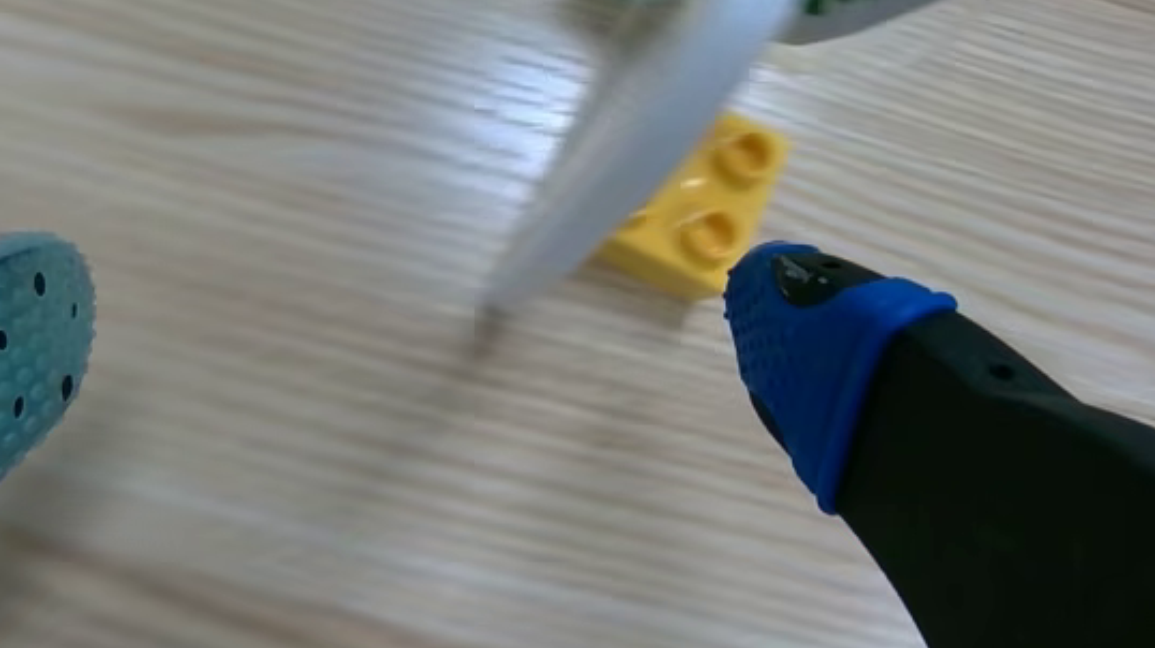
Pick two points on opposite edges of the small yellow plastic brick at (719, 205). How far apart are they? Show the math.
Physical size ≈ 3.8 cm
Edges: (647, 283), (782, 137)
Size in the image = √((782 − 647)² + (283 − 137)²) = 199 px
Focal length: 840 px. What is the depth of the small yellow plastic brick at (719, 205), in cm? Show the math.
Distance from the camera = focal length × physical size / size in the image = 840 × 3.8 / 199 = 16.0 cm
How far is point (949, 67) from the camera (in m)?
0.18
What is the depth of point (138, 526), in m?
0.15
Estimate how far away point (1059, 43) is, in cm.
18.6
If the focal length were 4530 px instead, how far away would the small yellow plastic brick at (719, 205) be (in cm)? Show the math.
Distance from the camera = focal length × physical size / size in the image = 4530 × 3.8 / 199 = 86.5 cm
